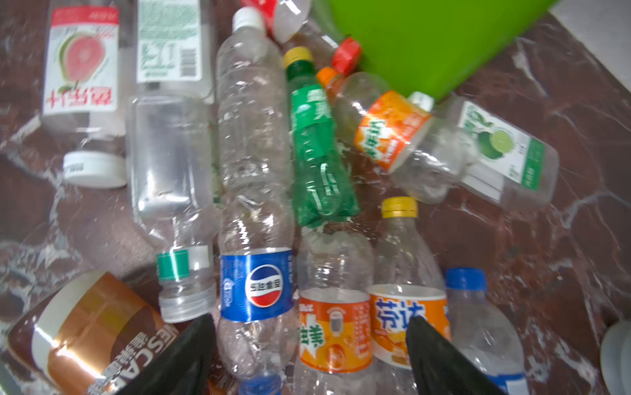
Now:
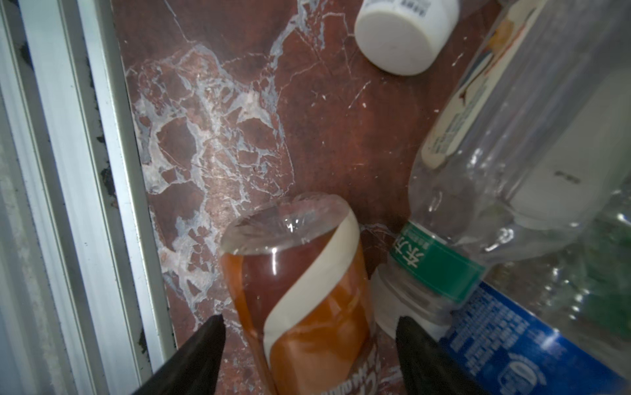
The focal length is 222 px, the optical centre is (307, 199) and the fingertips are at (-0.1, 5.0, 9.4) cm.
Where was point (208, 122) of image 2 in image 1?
[26, 280]
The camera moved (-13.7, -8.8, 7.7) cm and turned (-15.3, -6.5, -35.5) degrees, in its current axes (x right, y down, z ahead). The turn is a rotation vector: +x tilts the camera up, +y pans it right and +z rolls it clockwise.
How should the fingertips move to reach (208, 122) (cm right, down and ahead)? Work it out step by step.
Same point in image 1: (26, 280)
Lens distortion: small
With the camera's turn undone = (26, 280) rotated by (15.3, 6.5, 35.5) degrees = (95, 63)
Parallax in x = 95 − 208 = -113 px
Pixels from centre = 95 − 307 = -212 px
Depth = (focal length × move right − pixels from centre × move ahead) ÷ parallax = (222 × (-13.7) − (-212) × 7.7) ÷ (-113) = (-3041.4 − (-1632.4)) ÷ (-113) = -1409 ÷ (-113) = 12.5 cm
Right of the camera ≈ -5.6 cm
Down from the camera ≈ -4.0 cm
Offset = (right, down, depth) − fingertips = (-5.6, -4.0, 12.5) − (-0.1, 5.0, 9.4) = (-5.5, -9.0, 3.1) cm
Is that point where the fingertips would close? no
